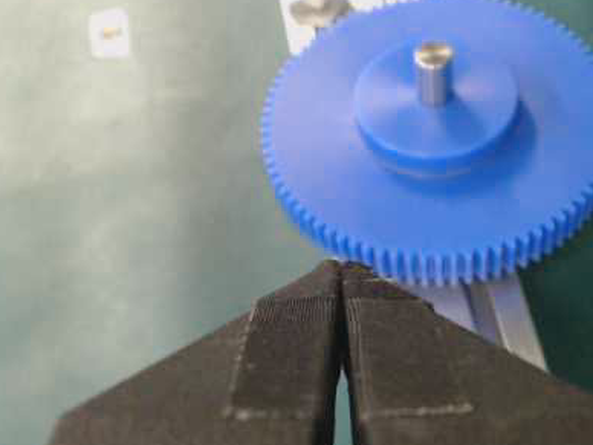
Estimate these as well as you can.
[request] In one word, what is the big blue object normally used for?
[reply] Transmission
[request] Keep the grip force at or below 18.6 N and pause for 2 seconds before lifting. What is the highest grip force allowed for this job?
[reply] 18.6 N
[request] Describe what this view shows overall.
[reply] Two dark gripper fingers meet at the bottom of the view, just in front of a large blue gear with a metal pin standing up through its center. The gear sits above metal parts on a dull green surface. A small pale square with a yellowish mark lies near the upper left.
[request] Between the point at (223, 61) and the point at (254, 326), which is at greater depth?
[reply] The point at (223, 61).
